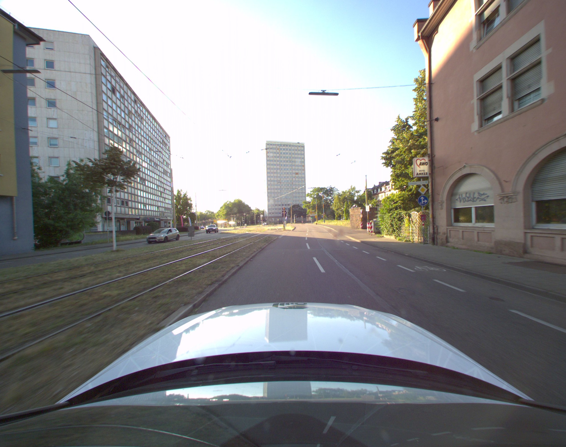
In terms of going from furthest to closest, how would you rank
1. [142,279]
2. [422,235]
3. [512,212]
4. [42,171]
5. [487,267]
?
[42,171] → [422,235] → [512,212] → [487,267] → [142,279]

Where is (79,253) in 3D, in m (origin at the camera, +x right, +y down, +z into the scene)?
(-15.48, 2.34, 15.81)

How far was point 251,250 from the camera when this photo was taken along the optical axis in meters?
11.5

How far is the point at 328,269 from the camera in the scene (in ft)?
23.4

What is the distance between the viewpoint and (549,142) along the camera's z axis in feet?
21.8

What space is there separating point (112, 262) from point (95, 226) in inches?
681

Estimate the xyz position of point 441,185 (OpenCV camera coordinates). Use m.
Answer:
(8.35, -1.94, 11.42)

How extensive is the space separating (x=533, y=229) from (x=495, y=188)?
203cm

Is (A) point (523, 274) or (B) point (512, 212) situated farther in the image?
(B) point (512, 212)

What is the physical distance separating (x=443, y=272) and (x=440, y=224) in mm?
6569

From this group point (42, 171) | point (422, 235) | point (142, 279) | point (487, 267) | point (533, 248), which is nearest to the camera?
point (142, 279)

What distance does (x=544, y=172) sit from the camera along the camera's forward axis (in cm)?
700

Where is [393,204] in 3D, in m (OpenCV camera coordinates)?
(9.53, -1.54, 18.97)

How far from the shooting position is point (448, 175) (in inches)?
431

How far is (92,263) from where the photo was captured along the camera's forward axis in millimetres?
8736

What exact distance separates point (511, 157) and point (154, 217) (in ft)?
214

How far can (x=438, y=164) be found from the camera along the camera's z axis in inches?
458

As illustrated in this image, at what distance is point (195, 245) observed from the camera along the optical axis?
15.8m

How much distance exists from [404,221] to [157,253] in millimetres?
16256

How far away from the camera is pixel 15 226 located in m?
14.1

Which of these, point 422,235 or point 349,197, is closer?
point 422,235

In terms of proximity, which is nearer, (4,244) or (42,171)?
(4,244)

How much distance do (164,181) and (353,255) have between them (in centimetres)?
7004
